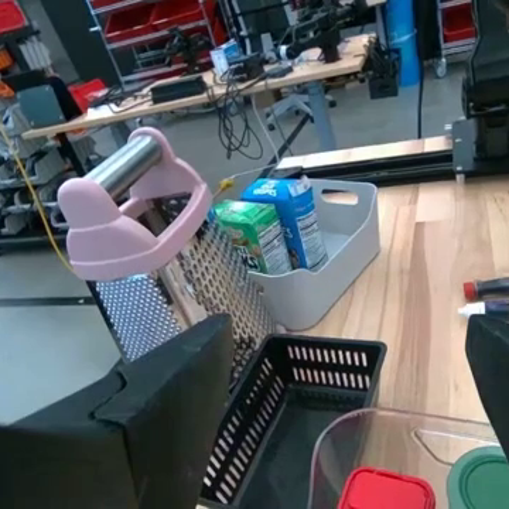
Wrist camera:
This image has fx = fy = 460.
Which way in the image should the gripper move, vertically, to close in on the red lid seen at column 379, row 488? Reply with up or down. Down
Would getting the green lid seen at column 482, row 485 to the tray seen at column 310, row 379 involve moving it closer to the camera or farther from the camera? Farther
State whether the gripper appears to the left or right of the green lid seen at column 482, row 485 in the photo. Left
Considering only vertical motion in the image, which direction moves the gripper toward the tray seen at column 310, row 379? Down
